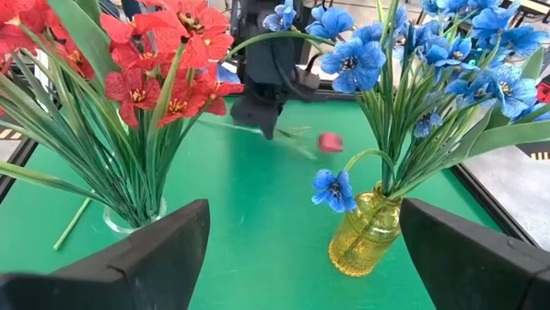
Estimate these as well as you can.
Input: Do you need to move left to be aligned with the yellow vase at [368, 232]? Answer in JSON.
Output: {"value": false}
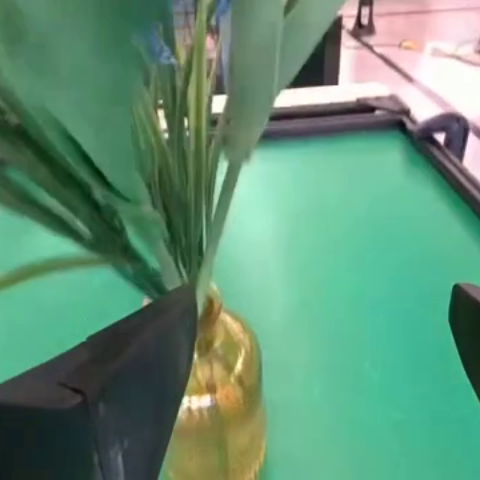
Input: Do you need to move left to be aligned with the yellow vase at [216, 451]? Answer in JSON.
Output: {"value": true}
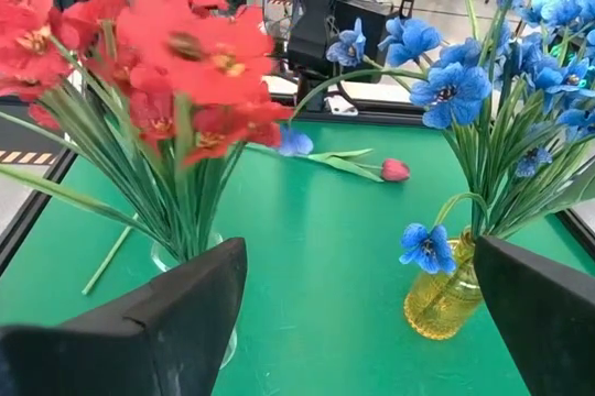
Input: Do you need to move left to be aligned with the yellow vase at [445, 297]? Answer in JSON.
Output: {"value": false}
